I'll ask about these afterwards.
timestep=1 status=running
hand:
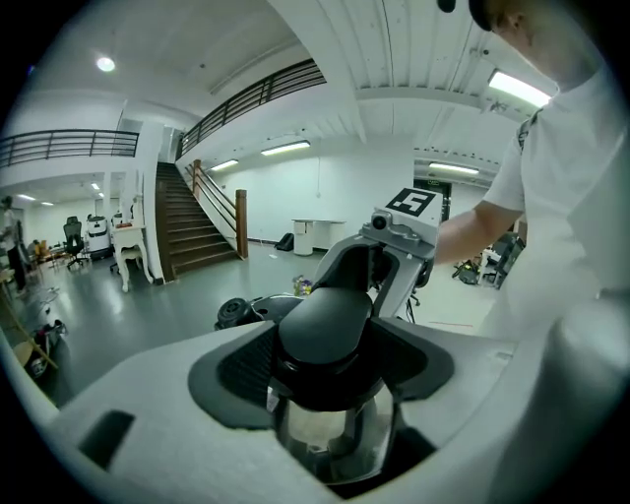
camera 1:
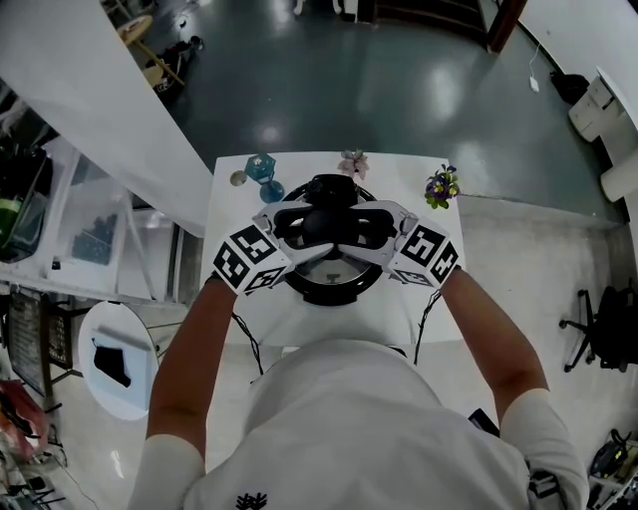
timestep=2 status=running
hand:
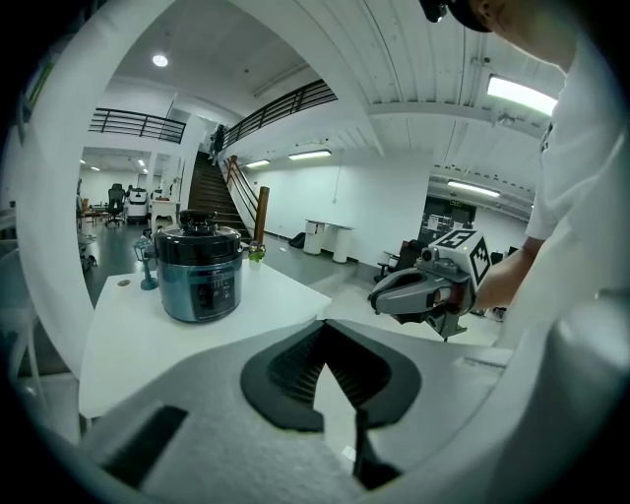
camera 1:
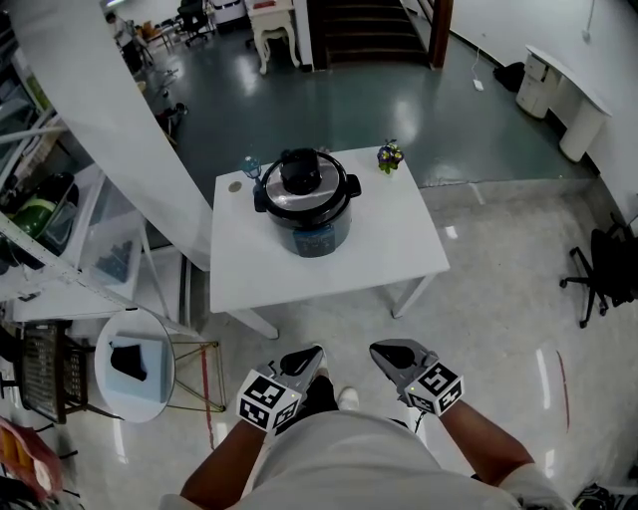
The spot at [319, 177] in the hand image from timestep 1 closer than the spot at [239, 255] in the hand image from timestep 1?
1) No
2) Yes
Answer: 1
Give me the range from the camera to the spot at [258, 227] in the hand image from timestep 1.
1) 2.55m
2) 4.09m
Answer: 2
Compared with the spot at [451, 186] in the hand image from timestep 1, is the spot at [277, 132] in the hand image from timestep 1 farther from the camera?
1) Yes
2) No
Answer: 2
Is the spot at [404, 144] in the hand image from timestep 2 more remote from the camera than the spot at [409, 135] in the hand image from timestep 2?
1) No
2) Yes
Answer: 2
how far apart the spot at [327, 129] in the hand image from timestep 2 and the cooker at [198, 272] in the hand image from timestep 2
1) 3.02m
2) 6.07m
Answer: 1
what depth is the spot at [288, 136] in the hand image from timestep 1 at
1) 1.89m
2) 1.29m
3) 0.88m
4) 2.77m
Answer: 4
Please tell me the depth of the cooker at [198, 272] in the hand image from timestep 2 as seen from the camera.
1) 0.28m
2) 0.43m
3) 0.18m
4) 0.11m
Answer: 1
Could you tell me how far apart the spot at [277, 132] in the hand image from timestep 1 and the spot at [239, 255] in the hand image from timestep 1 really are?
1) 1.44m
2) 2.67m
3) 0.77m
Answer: 2
